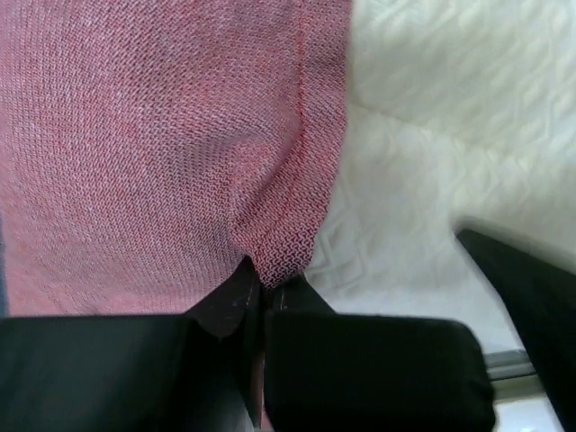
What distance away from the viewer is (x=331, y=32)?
0.111 m

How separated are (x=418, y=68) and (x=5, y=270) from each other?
0.585ft

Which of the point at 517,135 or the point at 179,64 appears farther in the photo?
the point at 517,135

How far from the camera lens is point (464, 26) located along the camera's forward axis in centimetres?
12.3

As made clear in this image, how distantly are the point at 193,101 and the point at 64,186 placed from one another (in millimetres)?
53

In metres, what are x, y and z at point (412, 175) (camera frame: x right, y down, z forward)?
(0.052, -0.018, 0.147)

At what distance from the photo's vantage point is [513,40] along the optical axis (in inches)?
5.08

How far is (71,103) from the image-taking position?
0.355 feet

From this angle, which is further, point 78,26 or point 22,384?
point 78,26

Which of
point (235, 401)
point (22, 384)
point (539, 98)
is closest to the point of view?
point (22, 384)

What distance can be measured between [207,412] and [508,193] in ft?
0.514

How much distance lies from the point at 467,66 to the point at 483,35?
0.011 m

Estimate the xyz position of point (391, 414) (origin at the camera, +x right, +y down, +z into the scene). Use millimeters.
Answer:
(9, 16, 29)

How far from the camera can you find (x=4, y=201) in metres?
0.122

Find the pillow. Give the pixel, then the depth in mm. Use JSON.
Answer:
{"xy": [433, 107], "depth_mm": 137}

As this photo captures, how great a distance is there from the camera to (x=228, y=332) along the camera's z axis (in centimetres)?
6.3

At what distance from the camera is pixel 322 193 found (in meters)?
0.116

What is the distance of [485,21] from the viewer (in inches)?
4.87
